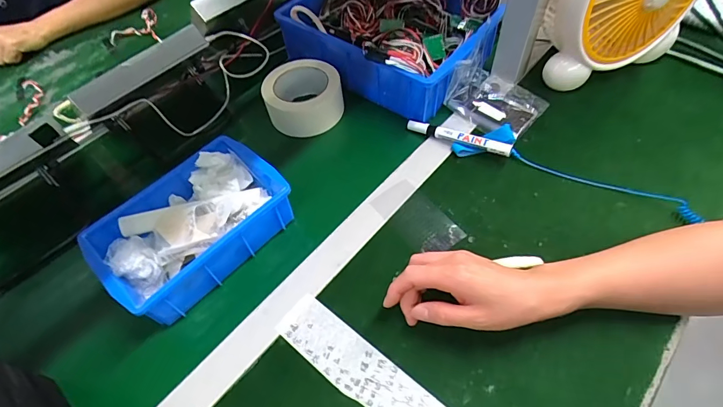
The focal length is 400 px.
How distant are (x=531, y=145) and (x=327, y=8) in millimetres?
376

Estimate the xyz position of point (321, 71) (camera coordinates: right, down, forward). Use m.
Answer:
(-0.057, -0.189, 0.564)

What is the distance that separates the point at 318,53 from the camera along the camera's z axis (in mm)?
595

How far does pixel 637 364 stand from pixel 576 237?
0.140 metres

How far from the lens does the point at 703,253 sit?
0.359m

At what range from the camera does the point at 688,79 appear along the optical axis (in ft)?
1.848

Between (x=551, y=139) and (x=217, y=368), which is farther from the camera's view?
(x=551, y=139)

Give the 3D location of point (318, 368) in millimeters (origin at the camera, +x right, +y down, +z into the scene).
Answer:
(-42, 161, 386)

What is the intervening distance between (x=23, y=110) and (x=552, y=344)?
81.2 centimetres

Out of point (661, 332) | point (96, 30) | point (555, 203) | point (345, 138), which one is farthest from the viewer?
point (96, 30)

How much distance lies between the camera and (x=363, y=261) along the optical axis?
44.8cm

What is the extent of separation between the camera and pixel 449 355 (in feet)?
1.254

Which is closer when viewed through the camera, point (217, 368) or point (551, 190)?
point (217, 368)

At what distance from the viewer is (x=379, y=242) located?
0.462 metres

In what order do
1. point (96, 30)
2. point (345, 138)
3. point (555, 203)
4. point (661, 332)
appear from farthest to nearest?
1. point (96, 30)
2. point (345, 138)
3. point (555, 203)
4. point (661, 332)

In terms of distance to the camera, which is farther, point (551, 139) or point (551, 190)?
point (551, 139)

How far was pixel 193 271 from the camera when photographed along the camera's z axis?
0.404m

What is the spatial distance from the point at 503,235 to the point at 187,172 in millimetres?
376

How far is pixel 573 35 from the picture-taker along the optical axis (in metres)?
0.521

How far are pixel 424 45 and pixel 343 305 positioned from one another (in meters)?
0.354

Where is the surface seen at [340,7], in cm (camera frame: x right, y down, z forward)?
(-3.2, -30.2, 61.0)

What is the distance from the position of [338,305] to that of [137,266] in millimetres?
206

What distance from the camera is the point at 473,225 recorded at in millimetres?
460
